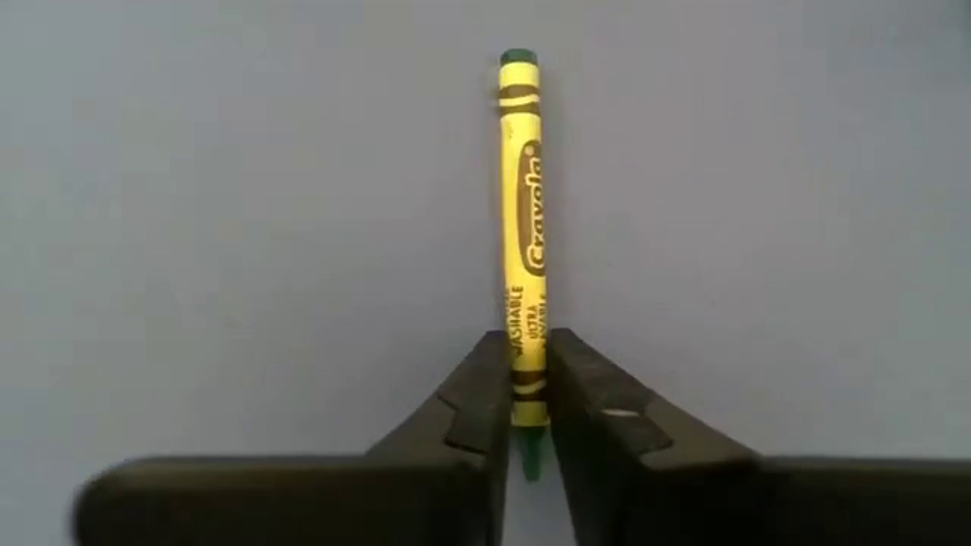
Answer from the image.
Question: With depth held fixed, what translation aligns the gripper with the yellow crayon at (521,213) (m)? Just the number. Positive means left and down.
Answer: [0.00, -0.03]

